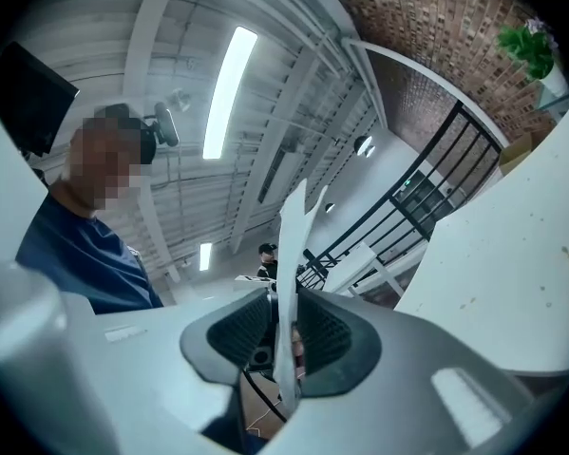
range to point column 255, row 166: 241 cm
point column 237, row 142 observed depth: 189 cm
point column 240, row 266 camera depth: 412 cm
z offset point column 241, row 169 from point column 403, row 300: 199 cm
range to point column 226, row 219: 314 cm
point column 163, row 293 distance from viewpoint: 271 cm
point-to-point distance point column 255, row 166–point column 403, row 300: 261 cm
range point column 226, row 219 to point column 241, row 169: 128 cm
